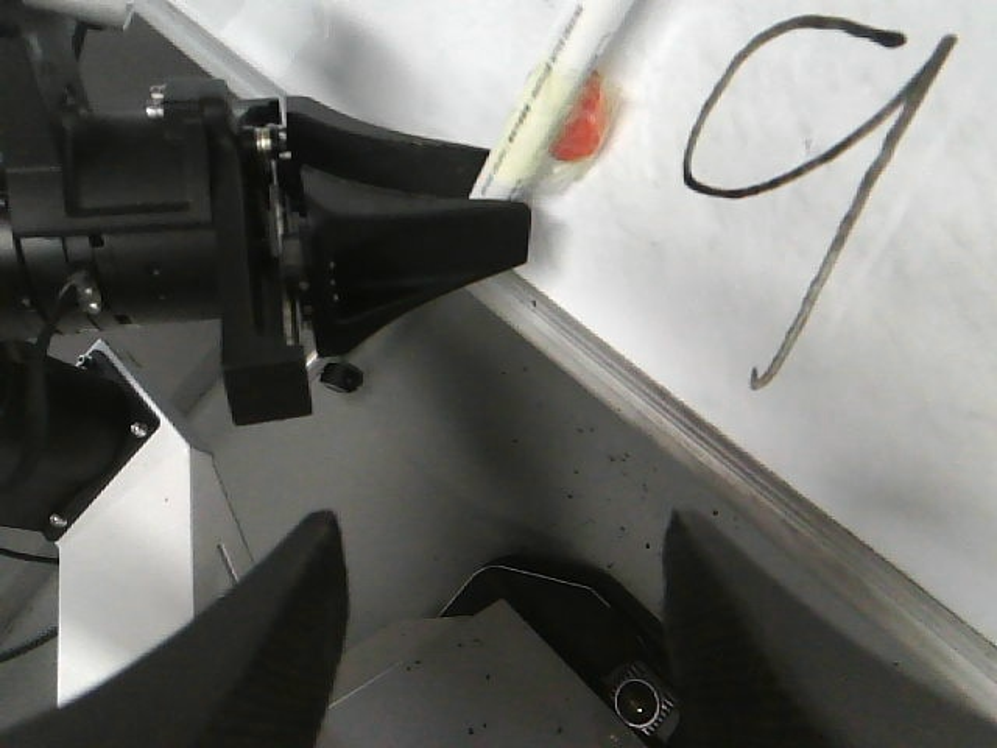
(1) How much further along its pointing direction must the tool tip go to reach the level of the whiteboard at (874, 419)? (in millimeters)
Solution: The whiteboard at (874, 419) lies ahead of the gripper tips, along the gripper axis, by 88 millimeters.
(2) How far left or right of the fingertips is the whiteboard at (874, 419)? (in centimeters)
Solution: The side-to-side move that centers the gripper on the whiteboard at (874, 419) is 10 centimeters to the right.
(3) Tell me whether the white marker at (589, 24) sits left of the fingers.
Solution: No
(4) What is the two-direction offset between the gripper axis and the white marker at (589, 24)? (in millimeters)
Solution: The alignment correction needed for the white marker at (589, 24) in the gripper's own frame is 25 millimeters to the right and 83 millimeters up.
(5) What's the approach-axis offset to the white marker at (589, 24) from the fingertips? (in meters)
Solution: For the fingertips to be even with the white marker at (589, 24), the arm must advance 0.14 meters.
